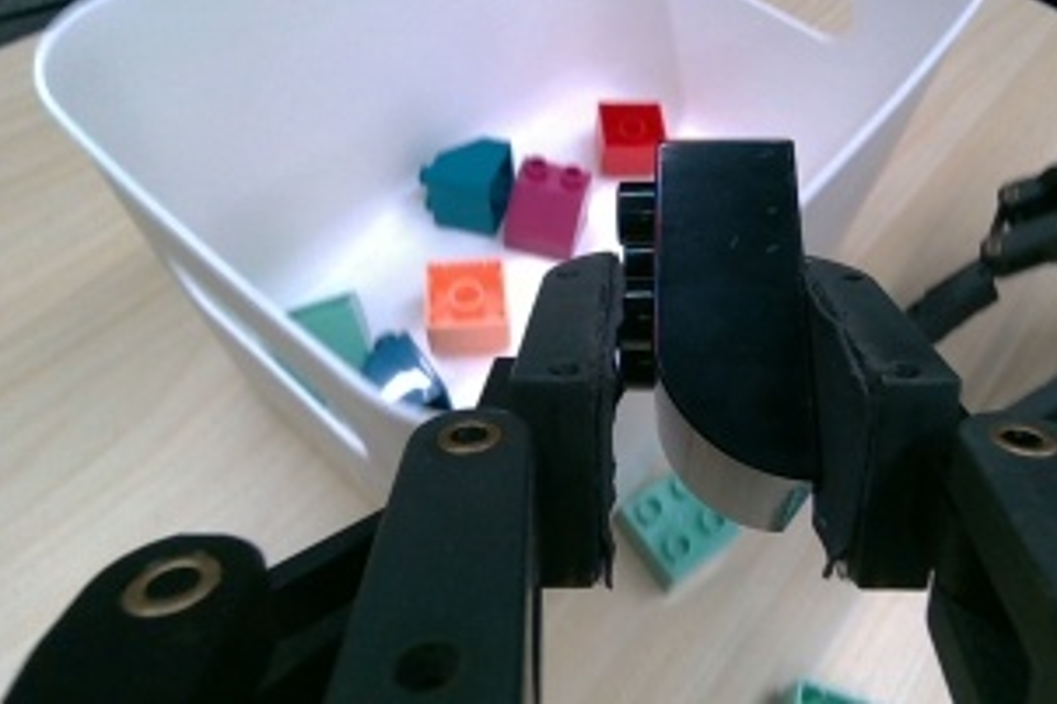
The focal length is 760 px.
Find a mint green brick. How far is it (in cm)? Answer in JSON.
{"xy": [680, 534], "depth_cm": 26.2}
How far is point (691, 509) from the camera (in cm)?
27.1
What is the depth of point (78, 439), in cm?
28.1
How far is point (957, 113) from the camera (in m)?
0.45
